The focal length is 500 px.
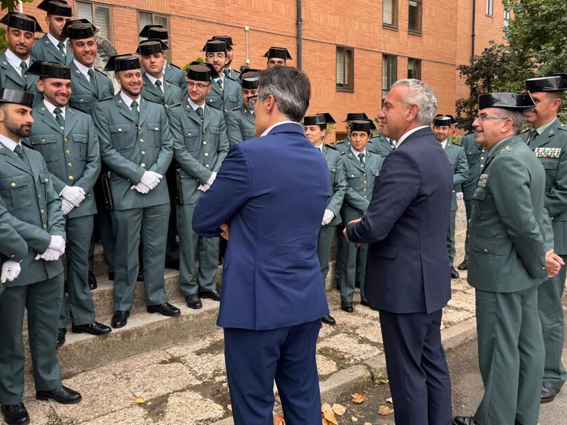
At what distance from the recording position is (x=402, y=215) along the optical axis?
280cm

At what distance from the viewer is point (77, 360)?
4007 mm

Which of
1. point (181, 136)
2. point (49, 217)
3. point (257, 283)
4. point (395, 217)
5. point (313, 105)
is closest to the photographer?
point (257, 283)

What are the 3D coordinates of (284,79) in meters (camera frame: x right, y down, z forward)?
(0.01, -0.62, 2.32)

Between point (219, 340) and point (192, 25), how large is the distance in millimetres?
9241

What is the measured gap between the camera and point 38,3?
9.29 meters

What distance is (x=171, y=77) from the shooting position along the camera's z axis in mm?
5546

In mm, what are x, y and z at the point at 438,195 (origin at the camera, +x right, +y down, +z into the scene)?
(853, -93, 2784)

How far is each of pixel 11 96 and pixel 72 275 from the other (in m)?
1.58

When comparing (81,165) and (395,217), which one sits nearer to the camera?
(395,217)

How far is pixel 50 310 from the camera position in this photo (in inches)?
135

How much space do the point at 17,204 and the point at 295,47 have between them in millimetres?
12034

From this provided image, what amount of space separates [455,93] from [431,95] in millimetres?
19223

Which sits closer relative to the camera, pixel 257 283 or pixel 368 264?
pixel 257 283

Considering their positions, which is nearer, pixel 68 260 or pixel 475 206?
pixel 475 206

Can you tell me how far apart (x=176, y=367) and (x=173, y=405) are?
0.58 meters

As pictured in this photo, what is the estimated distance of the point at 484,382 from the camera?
11.2ft

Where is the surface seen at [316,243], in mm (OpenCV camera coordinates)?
(164, 157, 2538)

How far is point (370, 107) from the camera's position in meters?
16.7

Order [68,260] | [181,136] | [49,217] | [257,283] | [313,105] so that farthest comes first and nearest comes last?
[313,105], [181,136], [68,260], [49,217], [257,283]

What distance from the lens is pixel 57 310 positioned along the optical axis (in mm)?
3455

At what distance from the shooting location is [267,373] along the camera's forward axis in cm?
240

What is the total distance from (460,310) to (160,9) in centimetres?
926
